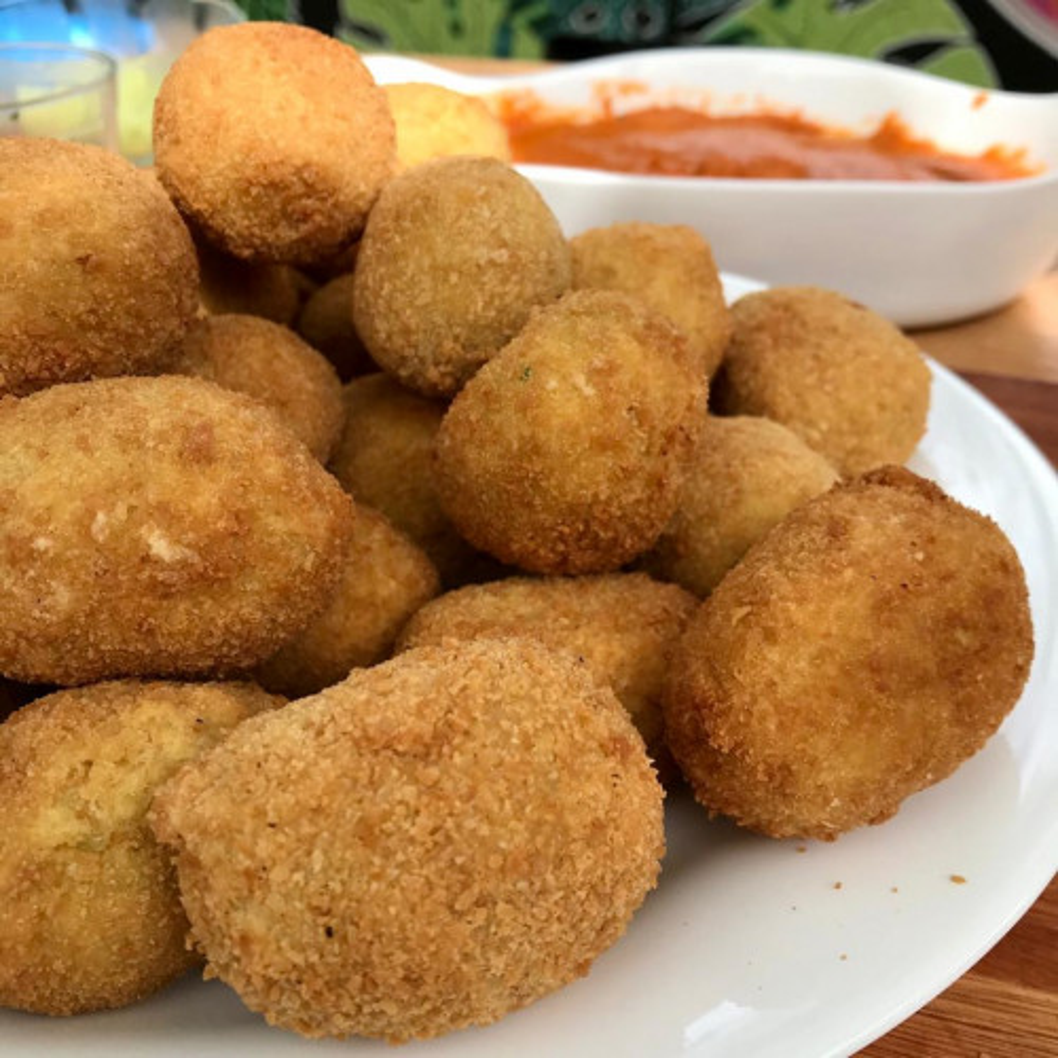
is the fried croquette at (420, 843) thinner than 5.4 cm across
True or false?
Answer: True
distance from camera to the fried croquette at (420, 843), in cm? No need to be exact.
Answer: Around 21 cm
